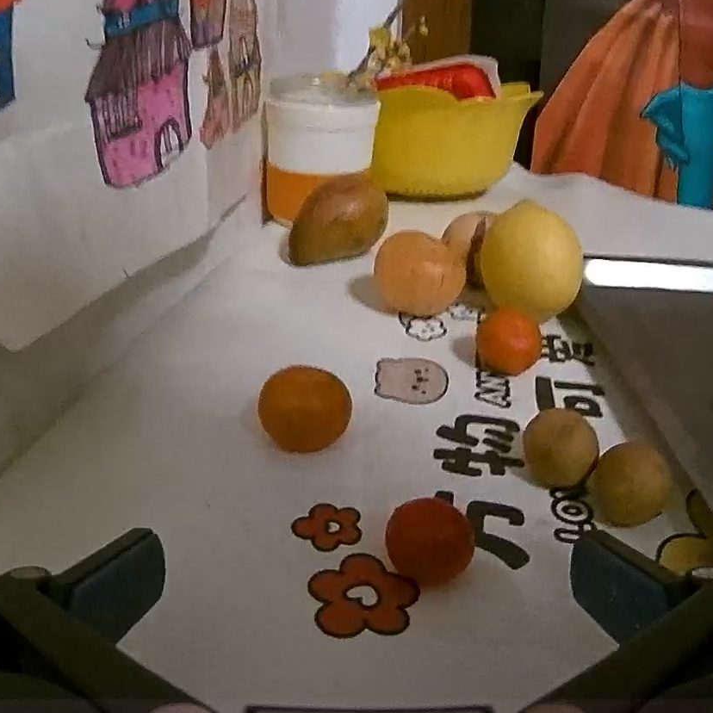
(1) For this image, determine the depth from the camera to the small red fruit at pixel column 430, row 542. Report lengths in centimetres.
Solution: It's about 17.1 centimetres away.
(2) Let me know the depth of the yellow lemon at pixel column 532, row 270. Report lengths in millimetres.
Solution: Around 315 millimetres.
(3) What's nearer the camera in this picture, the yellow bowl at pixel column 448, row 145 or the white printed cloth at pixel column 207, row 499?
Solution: The closer one is the white printed cloth.
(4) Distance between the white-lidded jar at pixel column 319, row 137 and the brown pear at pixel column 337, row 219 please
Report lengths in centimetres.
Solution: It's about 8.1 centimetres.
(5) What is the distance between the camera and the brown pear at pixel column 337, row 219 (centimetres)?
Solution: The brown pear at pixel column 337, row 219 sits about 38.1 centimetres away.
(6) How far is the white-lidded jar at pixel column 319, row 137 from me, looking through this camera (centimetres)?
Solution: 42.0 centimetres.
